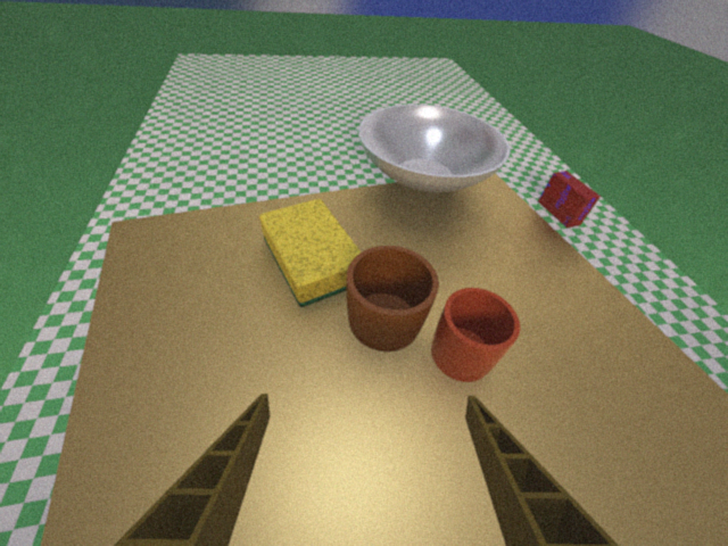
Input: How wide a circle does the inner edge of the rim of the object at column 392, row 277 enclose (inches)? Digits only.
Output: 2.3
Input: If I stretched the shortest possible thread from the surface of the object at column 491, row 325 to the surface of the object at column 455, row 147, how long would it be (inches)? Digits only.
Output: 5.5
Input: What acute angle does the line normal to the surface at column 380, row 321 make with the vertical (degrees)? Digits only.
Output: 89
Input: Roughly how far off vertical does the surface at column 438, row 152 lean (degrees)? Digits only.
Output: 56
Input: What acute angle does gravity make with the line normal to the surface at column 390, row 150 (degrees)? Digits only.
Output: 36
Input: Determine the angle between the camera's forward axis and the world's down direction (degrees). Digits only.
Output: 42
